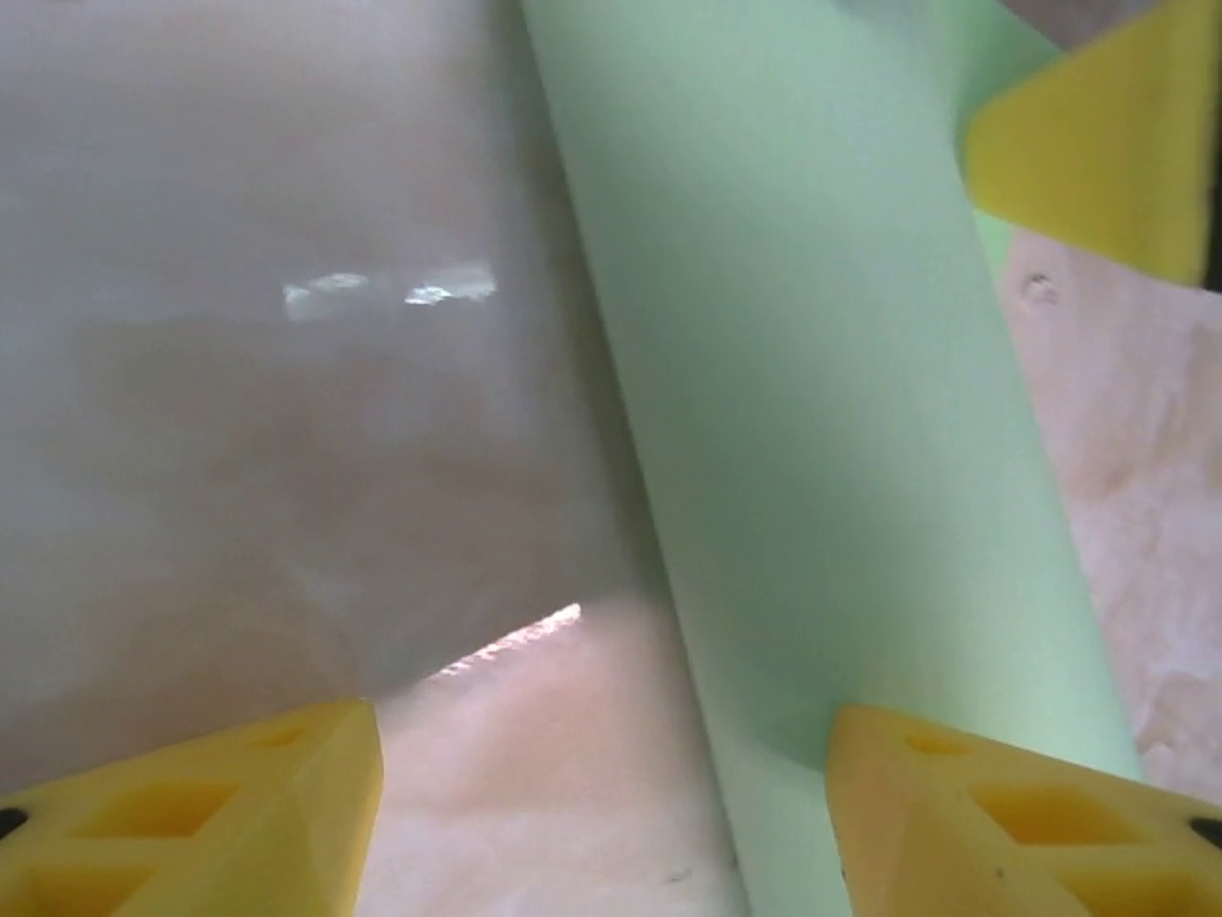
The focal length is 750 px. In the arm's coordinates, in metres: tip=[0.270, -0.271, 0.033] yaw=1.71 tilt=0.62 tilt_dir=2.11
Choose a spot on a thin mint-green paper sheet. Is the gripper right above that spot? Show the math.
Thin mint-green paper sheet: at (863, 533)
Spot straight below the gripper: (532, 675)
Offset right in the image ≈ 0.032 m
Offset up in the image ≈ 0.025 m
Image right, in the arm's axes = (cos(yaw), sin(yaw)) = (cos(1.71), sin(1.71)) = (-0.139, 0.990)
Image up, in the arm's axes = (-sin(yaw), cos(yaw)) = (-0.990, -0.139)
Move = offset right × image right + offset up × image up = 0.032 × (-0.139, 0.990) + 0.025 × (-0.990, -0.139) = (-0.029, 0.028) m
Target = tip + move = (0.270, -0.271) + (-0.029, 0.028) = (0.241, -0.243) m
Distance to move = √((-0.029)² + 0.028²) = 0.040 m
Lined up (within 0.02 m)? 0.040 ≥ 0.02, so no
